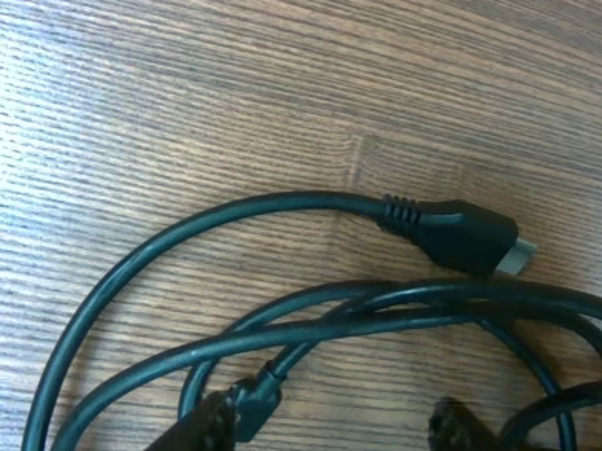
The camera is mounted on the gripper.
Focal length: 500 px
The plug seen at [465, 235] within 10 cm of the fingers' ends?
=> Yep.
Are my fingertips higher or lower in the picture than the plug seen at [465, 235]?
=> Lower.
